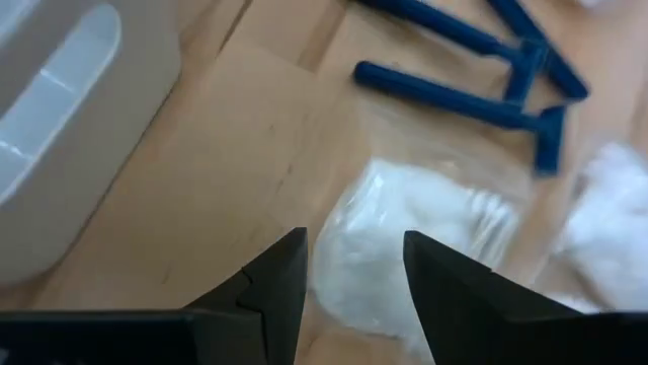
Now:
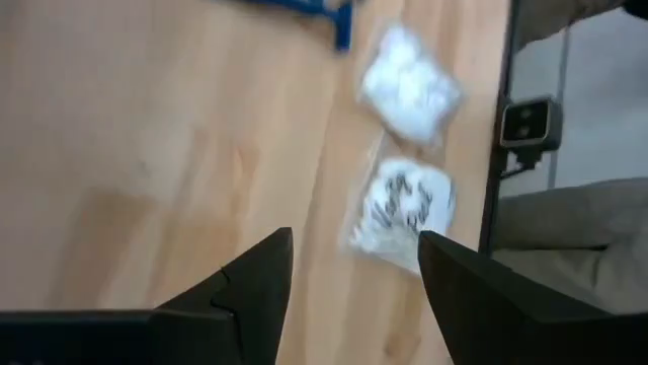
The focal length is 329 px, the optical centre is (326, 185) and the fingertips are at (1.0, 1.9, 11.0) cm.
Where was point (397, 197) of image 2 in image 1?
out of view
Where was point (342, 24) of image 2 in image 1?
[549, 138]
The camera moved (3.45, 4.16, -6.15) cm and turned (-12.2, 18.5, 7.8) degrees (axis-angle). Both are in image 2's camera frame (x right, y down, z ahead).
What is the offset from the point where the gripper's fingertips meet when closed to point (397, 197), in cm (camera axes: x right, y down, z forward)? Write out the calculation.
In image 1: out of view, so can't triangulate
Estimated depth ≈ 24.9 cm
Right of the camera = (x - centre x) · depth / focal length = (397 - 326) · 24.9 / 329 = 5.4 cm
Down from the camera = (y - centre y) · depth / focal length = (197 - 185) · 24.9 / 329 = 0.9 cm
From the fingertips = (right, down, depth) - fingertips = (5.4, 0.9, 24.9) - (1.0, 1.9, 11.0) = (4.4, -1.0, 13.9) cm
Between the fingers? no
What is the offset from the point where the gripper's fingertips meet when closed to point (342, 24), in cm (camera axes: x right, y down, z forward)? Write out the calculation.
In image 1: (549, 138)
Lens distortion: small
Corrected for the turn = (549, 138) rotated by (12.2, -18.5, -7.8) degrees = (414, 54)
Shift in x = 414 - 342 = 72 px
Pixels from centre = 414 - 326 = 88 px
Depth = (focal length · move right - pixels from centre · move ahead) / shift = (329 · 3.45 - 88 · (-6.15)) / 72 = (1135.05 - (-541.2)) / 72 = 1676.25 / 72 = 23.3 cm
Right of the camera = (x - centre x) · depth / focal length = (342 - 326) · 23.3 / 329 = 1.1 cm
Down from the camera = (y - centre y) · depth / focal length = (24 - 185) · 23.3 / 329 = -11.4 cm
From the fingertips = (right, down, depth) - fingertips = (1.1, -11.4, 23.3) - (1.0, 1.9, 11.0) = (0.1, -13.3, 12.3) cm
Between the fingers? no
